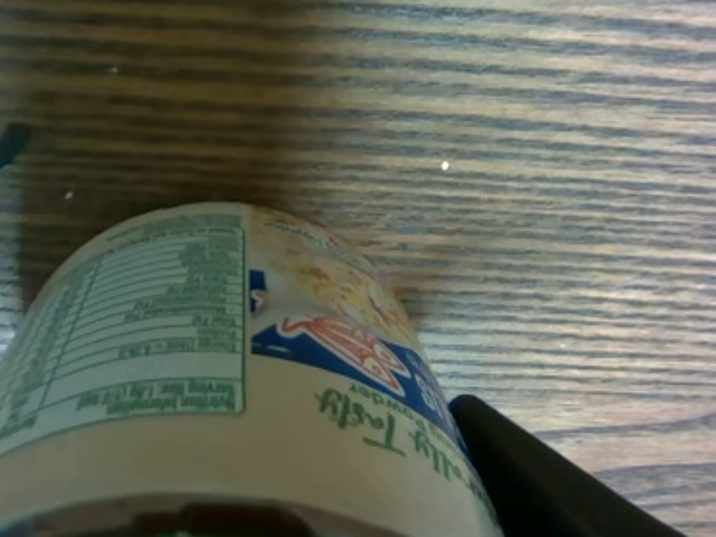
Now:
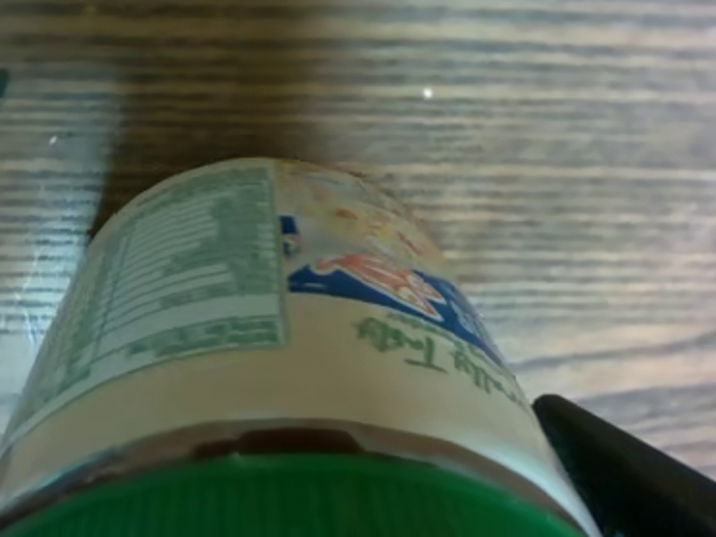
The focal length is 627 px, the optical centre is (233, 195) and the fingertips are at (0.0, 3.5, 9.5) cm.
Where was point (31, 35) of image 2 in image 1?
[53, 92]
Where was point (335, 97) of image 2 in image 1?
[351, 164]
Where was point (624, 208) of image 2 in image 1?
[634, 286]
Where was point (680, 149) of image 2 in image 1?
[692, 230]
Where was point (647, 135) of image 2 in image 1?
[660, 216]
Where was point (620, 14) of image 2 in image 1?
[638, 98]
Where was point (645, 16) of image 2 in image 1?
[662, 101]
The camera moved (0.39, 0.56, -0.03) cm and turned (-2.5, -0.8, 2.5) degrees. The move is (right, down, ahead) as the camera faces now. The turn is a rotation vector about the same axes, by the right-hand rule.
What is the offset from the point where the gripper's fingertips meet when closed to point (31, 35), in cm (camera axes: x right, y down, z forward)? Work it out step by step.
Match in image 1: (53, 92)
Lens distortion: small
With the camera's turn undone = (53, 92) rotated by (2.5, 0.8, -2.5) degrees = (56, 72)
Parallax in y = 72 - 35 = 37 px
Pixels from centre = 72 - 195 = -123 px
Depth = (focal length × move down - pixels from centre × move ahead) / parallax = (627 × 0.56 - (-123) × (-0.03)) / 37 = (351.12 - 3.69) / 37 = 347.43 / 37 = 9.4 cm
Right of the camera = (x - centre x) × depth / focal length = (31 - 233) × 9.4 / 627 = -3.0 cm
Down from the camera = (y - centre y) × depth / focal length = (35 - 195) × 9.4 / 627 = -2.4 cm
Offset = (right, down, depth) - fingertips = (-3.0, -2.4, 9.4) - (0.0, 3.5, 9.5) = (-3.0, -5.9, -0.1) cm
Would the fingertips close on that exact spot? no
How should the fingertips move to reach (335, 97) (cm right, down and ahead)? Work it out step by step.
Match in image 1: (351, 164)
Lens distortion: small
With the camera's turn undone = (351, 164) rotated by (2.5, 0.8, -2.5) degrees = (358, 131)
Parallax in y = 131 - 97 = 34 px
Pixels from centre = 131 - 195 = -64 px
Depth = (focal length × move down - pixels from centre × move ahead) / parallax = (627 × 0.56 - (-64) × (-0.03)) / 34 = (351.12 - 1.92) / 34 = 349.2 / 34 = 10.3 cm
Right of the camera = (x - centre x) × depth / focal length = (335 - 233) × 10.3 / 627 = 1.7 cm
Down from the camera = (y - centre y) × depth / focal length = (97 - 195) × 10.3 / 627 = -1.6 cm
Offset = (right, down, depth) - fingertips = (1.7, -1.6, 10.3) - (0.0, 3.5, 9.5) = (1.7, -5.1, 0.8) cm
Would the fingertips close on that exact spot? no
